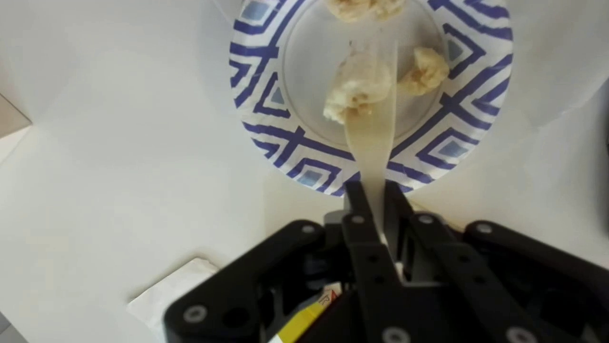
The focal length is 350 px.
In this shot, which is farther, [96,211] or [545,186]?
[96,211]

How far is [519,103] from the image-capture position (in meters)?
0.214

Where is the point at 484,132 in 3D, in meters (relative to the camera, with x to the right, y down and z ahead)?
(0.098, -0.022, 0.193)

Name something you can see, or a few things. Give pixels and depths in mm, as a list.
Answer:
- fork (371, 138): 174 mm
- pale morsel (345, 97): 182 mm

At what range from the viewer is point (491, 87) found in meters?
0.181

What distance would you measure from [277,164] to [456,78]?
0.117 m

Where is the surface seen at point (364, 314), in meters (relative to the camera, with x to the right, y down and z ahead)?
(0.012, 0.030, 0.075)

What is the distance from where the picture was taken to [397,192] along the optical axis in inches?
6.07

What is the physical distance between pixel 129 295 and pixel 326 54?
12.15 inches

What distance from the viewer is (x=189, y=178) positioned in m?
0.276

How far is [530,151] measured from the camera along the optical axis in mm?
227

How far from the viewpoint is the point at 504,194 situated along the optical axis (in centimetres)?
24.4

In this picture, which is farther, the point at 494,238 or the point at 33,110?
the point at 33,110

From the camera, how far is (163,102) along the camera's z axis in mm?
248

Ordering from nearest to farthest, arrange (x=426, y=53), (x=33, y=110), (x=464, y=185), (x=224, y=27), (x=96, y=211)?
(x=426, y=53) < (x=224, y=27) < (x=464, y=185) < (x=33, y=110) < (x=96, y=211)

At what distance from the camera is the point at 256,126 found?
207 mm

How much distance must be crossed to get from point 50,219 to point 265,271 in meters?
0.314

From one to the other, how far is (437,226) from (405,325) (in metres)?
0.060
